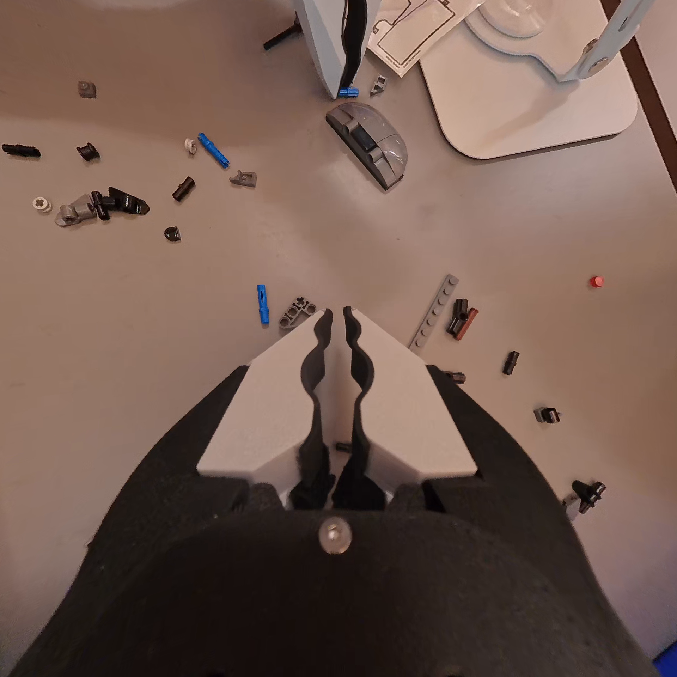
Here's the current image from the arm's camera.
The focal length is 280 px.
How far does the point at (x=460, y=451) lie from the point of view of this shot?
Roughly 6.8 cm.
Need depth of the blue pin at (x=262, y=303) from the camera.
The blue pin at (x=262, y=303) sits about 17.2 cm away.
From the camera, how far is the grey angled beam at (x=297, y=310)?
Around 17.3 cm.
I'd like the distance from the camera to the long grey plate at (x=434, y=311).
Roughly 18.5 cm from the viewpoint.
